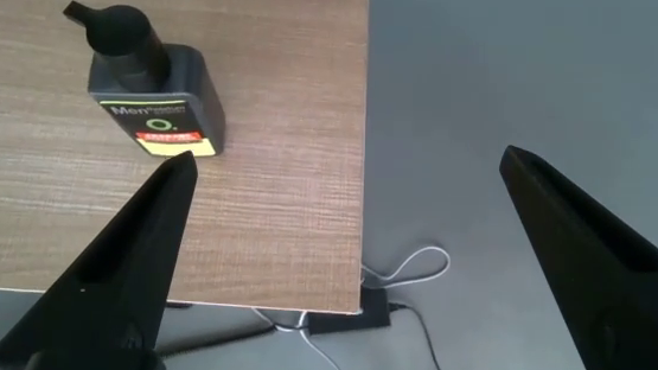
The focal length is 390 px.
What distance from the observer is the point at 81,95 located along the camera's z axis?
32.2cm

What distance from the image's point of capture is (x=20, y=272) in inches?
10.87

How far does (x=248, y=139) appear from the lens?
327 millimetres

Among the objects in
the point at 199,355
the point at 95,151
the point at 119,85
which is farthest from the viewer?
the point at 199,355

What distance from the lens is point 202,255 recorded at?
0.964ft

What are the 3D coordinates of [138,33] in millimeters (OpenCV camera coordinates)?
(-104, -82, 204)

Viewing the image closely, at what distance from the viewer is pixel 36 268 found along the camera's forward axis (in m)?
0.278

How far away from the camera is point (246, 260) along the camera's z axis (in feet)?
0.973

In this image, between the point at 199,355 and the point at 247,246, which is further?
the point at 199,355

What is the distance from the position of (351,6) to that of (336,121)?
12.8 centimetres

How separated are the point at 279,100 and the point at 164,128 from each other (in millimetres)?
109

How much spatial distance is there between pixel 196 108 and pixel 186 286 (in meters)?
0.133

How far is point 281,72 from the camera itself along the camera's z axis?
0.351 metres

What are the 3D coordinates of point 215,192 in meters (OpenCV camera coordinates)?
(-0.092, 0.006, 0.310)

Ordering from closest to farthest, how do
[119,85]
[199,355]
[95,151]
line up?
[119,85] < [95,151] < [199,355]

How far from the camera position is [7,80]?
1.043 ft

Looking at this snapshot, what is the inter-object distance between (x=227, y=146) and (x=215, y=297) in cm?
12.2

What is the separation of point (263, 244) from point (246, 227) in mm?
20

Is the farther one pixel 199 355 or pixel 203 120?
pixel 199 355

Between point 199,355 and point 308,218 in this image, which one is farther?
point 199,355

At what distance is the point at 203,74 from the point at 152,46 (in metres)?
0.043

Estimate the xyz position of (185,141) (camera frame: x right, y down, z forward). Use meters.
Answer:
(-0.108, -0.032, 0.287)

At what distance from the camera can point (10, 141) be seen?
0.995ft
